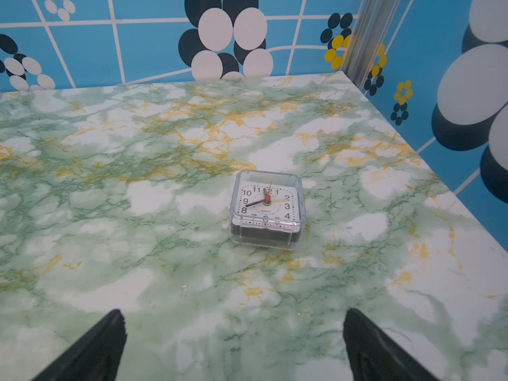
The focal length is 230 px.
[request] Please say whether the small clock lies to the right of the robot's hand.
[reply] Yes
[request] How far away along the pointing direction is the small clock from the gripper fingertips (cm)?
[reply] 9.7
